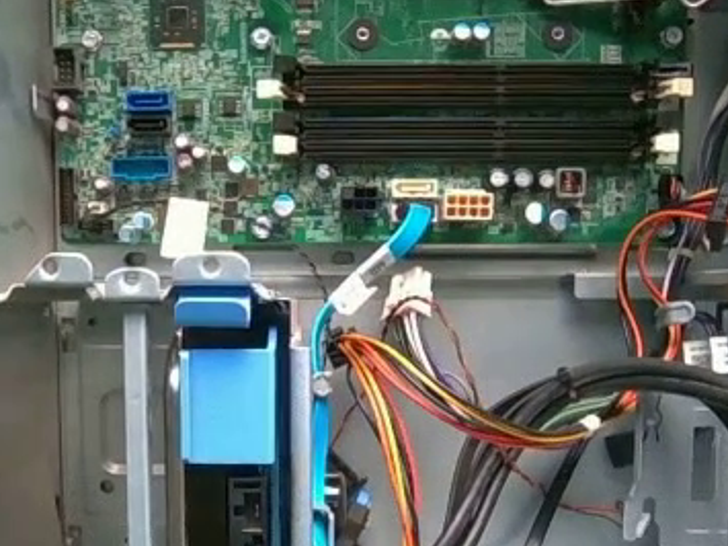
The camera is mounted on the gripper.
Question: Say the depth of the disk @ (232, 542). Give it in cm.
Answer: 18.5

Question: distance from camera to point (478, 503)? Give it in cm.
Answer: 28.6

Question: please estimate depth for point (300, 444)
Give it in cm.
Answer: 19.2

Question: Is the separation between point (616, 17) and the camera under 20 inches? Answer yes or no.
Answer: yes

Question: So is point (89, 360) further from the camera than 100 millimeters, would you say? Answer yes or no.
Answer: yes

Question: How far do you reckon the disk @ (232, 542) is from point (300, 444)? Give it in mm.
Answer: 28

